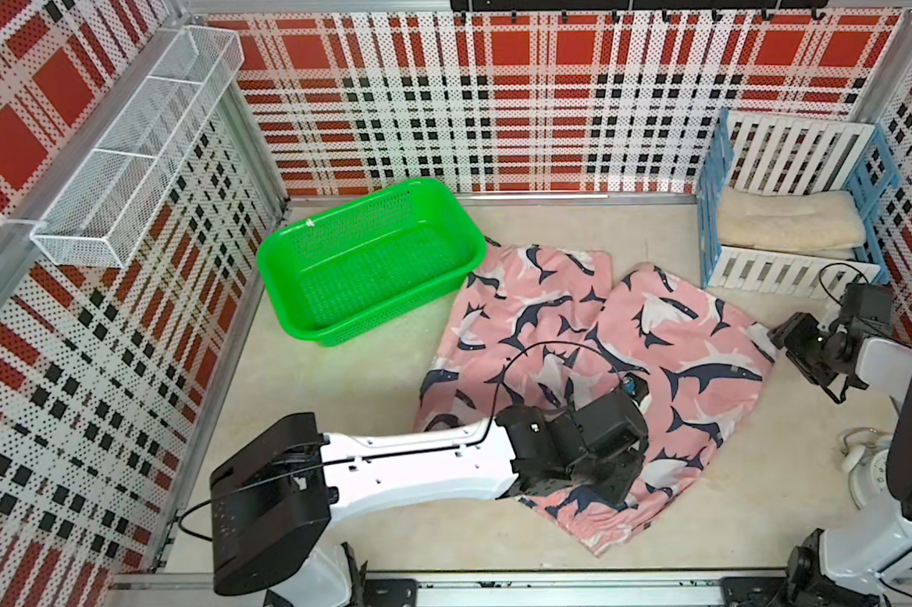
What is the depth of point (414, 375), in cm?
97.9
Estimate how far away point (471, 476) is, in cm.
50.7
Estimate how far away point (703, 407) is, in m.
0.931
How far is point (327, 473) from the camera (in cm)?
44.1
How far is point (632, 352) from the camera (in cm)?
99.8
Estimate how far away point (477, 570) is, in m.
0.791
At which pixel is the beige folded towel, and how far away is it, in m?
(765, 223), 1.100 m
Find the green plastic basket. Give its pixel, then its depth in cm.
(347, 273), 111.0 cm
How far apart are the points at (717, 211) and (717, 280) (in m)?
0.134
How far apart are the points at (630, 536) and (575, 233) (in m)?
0.578
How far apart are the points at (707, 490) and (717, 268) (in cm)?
38.7
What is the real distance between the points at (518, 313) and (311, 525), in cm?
66.3
